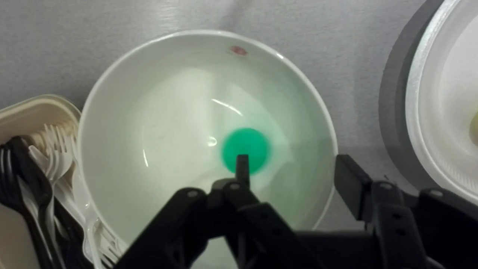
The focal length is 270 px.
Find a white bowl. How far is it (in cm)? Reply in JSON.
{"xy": [203, 83], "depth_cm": 23.0}
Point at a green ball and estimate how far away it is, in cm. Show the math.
Location: (246, 142)
Edge pixels: (222, 148), (269, 152)
Apparent size = √((269 − 222)² + (152 − 148)²) = 47 px
Actual size ≈ 4.3 cm
Depth = focal length × actual size / apparent size = 270 × 4.3 / 47 = 24.7 cm
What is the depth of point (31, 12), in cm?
24.5
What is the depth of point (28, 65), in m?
0.257
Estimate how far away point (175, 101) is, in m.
0.236
